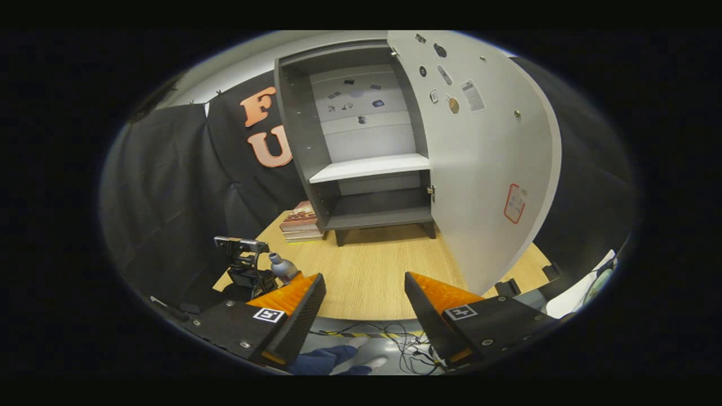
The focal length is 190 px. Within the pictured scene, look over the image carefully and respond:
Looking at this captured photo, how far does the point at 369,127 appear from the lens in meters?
0.801

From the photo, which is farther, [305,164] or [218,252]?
[218,252]

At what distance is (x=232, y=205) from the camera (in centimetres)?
87.9

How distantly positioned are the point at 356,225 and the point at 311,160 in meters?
0.329

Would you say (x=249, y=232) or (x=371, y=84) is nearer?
(x=371, y=84)

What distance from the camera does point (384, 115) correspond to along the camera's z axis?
2.518ft

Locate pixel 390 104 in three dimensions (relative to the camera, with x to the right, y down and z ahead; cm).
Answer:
(13.9, -57.0, 73.5)

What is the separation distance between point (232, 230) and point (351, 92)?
3.684 ft

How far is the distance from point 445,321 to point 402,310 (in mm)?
402

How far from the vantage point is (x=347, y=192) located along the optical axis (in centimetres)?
99.5

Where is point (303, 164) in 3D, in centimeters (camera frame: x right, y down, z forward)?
(-20.0, -16.7, 57.5)

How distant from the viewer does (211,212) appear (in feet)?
2.691

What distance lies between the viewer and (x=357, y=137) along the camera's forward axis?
32.68 inches

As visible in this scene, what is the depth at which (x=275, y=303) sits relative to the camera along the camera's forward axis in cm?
8.6

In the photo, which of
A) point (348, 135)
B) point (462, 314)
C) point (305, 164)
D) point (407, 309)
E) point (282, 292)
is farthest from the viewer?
point (348, 135)

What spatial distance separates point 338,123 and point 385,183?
0.438m

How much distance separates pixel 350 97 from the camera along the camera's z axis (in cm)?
71.5
